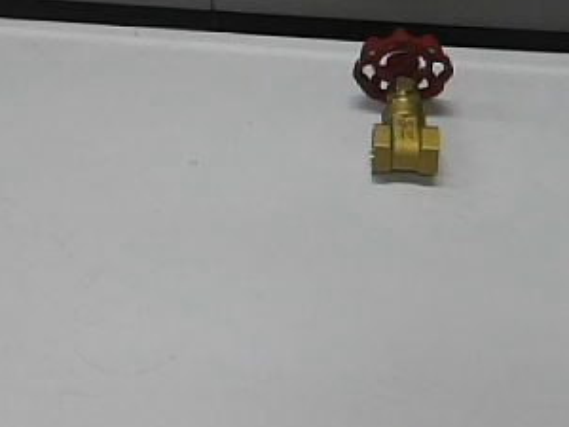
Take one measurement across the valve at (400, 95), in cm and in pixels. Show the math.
Actual span ~ 7.3 cm
Edge pixels: (396, 169), (405, 33)
Span in the image = sqrt((405 - 396)**2 + (169 - 33)**2) = 136 px
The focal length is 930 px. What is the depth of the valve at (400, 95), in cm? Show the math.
Depth = focal length * actual span / span in the image = 930 * 7.3 / 136 = 49.9 cm
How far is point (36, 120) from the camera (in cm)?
48.2
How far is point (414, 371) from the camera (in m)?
0.398
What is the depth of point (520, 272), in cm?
44.2
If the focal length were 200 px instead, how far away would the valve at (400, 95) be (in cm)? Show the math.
Depth = focal length * actual span / span in the image = 200 * 7.3 / 136 = 10.7 cm
